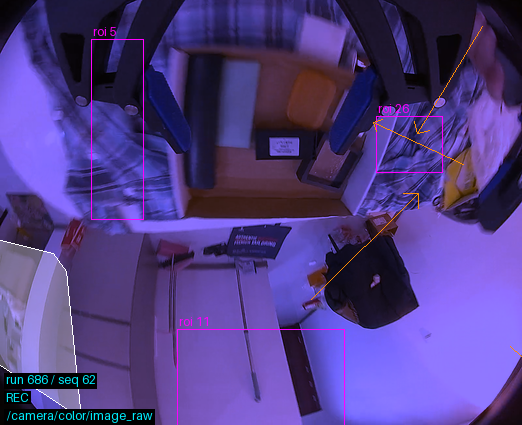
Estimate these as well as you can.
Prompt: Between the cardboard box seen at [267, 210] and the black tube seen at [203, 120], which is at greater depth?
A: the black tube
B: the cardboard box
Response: B

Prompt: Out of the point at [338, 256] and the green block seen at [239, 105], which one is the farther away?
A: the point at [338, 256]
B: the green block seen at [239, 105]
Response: A

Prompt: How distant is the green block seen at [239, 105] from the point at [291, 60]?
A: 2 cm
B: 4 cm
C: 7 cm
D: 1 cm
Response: C

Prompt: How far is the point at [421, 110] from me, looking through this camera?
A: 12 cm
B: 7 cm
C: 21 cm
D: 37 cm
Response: C

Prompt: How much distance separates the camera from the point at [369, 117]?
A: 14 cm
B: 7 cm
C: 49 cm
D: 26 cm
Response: B

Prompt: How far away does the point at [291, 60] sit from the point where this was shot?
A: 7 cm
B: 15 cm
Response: B

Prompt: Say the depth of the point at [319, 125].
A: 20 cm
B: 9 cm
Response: A

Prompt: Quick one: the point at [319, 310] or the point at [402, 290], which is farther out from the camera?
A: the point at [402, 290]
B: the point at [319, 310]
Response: B

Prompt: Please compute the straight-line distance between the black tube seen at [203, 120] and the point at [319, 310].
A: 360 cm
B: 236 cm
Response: A

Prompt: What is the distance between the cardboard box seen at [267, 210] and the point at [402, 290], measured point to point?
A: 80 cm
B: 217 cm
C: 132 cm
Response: C

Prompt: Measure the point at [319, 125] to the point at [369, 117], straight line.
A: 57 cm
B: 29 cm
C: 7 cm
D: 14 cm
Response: D

